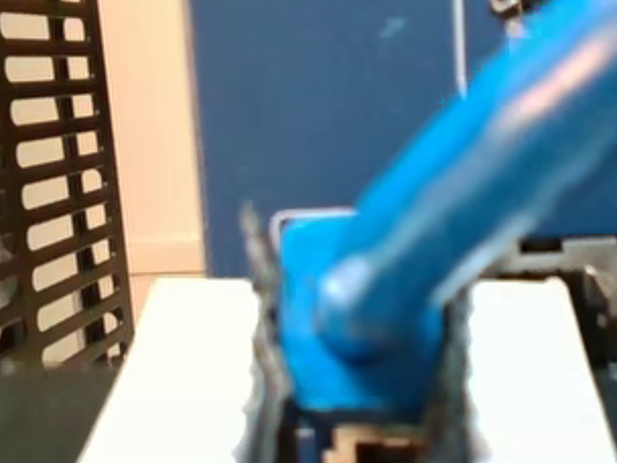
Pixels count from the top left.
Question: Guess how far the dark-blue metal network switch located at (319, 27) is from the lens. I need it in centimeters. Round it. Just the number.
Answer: 10

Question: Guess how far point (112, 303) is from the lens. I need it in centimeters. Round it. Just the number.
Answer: 52

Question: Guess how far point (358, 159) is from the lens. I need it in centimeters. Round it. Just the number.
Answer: 11

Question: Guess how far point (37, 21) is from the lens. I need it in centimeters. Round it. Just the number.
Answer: 47

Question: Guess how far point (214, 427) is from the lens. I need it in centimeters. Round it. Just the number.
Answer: 9

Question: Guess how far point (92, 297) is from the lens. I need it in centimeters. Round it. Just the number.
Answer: 49

